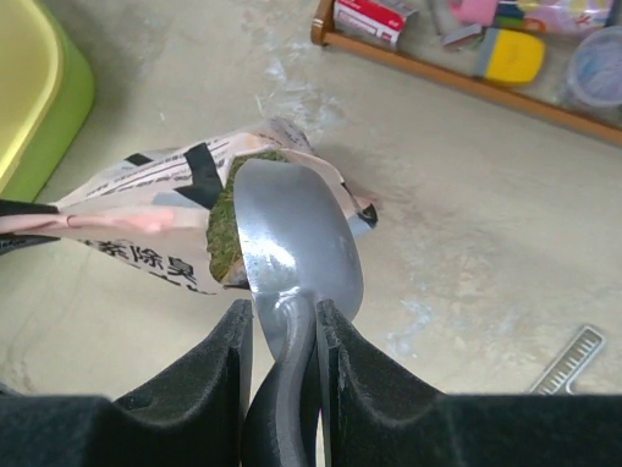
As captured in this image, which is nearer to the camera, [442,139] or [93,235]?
[93,235]

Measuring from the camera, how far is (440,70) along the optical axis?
0.446m

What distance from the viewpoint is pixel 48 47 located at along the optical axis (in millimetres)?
465

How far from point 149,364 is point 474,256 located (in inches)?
14.40

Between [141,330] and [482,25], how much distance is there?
462 mm

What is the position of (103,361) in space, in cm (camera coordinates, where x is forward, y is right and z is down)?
(54.1, -24.2, 14.9)

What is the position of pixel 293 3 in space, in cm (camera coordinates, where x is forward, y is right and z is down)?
(50.8, -1.8, -23.9)

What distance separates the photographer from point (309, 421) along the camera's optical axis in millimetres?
115

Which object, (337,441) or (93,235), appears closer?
(337,441)

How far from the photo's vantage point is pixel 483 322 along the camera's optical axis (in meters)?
0.452

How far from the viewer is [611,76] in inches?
15.62

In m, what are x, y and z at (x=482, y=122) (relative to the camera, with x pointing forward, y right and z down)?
(0.461, 0.160, -0.103)

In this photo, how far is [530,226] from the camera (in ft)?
1.469

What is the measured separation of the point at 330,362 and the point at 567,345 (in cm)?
40.9

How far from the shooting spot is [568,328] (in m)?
0.436

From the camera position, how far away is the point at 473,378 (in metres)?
0.452

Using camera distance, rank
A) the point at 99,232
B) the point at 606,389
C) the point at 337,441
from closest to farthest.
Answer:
the point at 337,441 < the point at 99,232 < the point at 606,389

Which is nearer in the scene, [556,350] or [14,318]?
[556,350]

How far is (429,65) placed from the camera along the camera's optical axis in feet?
1.476

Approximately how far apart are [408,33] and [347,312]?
38.3 centimetres

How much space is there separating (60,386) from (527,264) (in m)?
0.534

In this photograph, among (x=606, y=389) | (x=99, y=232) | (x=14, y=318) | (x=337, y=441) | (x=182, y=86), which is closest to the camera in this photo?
(x=337, y=441)

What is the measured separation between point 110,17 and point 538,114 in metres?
0.476
